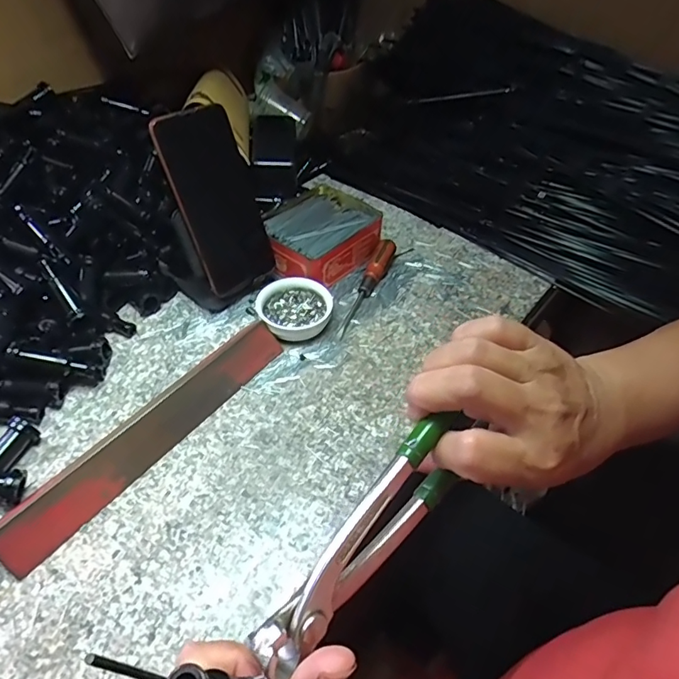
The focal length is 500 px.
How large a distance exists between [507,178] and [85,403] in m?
0.551

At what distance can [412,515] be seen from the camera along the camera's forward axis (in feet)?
0.810

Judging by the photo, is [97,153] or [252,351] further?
[97,153]

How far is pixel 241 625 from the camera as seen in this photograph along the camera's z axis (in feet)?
1.036

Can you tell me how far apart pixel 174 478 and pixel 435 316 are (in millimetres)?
297

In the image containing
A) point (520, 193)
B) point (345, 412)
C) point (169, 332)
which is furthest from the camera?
point (520, 193)

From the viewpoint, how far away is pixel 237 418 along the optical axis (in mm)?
424

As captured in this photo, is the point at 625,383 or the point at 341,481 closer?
the point at 625,383

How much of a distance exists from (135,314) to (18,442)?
0.167m

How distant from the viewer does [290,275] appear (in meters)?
0.536

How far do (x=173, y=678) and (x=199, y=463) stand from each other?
0.829ft

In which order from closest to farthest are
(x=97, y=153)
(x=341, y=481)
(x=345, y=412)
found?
(x=341, y=481)
(x=345, y=412)
(x=97, y=153)

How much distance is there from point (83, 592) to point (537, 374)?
31.4cm

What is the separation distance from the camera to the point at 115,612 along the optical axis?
318 millimetres

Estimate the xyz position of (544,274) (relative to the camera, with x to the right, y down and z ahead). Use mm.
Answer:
(236, -75, 571)

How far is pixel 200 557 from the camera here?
342 millimetres

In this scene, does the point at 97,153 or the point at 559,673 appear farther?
the point at 97,153

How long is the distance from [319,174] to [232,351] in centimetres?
39.8

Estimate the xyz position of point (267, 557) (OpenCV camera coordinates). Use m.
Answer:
(-0.050, 0.151, 0.344)

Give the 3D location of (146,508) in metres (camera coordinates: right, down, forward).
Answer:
(-0.142, 0.124, 0.366)

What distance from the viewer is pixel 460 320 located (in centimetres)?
52.1

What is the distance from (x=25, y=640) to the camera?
305mm

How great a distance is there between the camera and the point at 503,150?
0.639 meters
